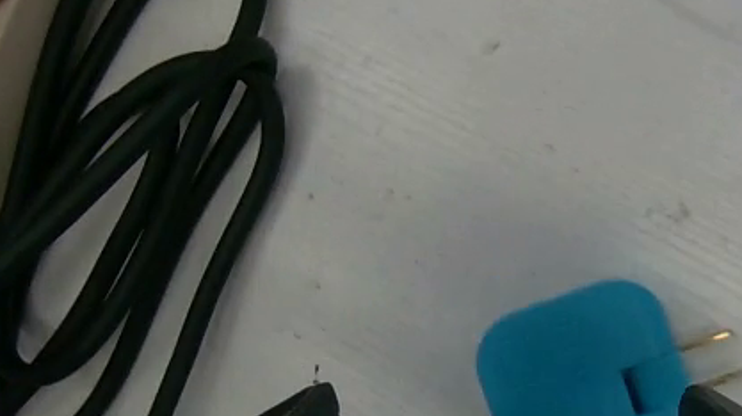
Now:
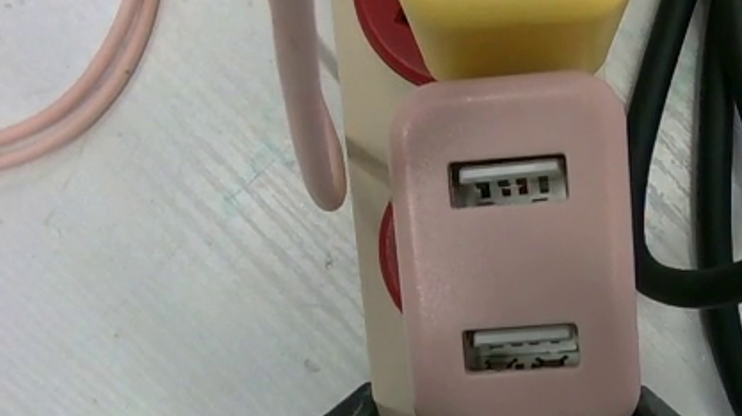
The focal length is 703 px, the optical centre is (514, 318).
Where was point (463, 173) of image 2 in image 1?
out of view
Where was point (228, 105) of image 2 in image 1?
out of view
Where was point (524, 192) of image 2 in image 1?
out of view
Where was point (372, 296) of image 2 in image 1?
out of view
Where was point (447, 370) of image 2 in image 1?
out of view
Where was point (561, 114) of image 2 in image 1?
out of view
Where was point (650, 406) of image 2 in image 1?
on the gripper
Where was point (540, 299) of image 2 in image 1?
out of view
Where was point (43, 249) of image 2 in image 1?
out of view
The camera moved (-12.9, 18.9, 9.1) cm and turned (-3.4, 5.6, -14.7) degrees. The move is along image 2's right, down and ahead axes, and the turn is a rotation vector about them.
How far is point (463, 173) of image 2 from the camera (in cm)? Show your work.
Same point in image 1: out of view, so can't triangulate
Depth ≈ 9.2 cm
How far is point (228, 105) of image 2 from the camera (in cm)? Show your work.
Same point in image 1: out of view, so can't triangulate
Depth ≈ 15.0 cm
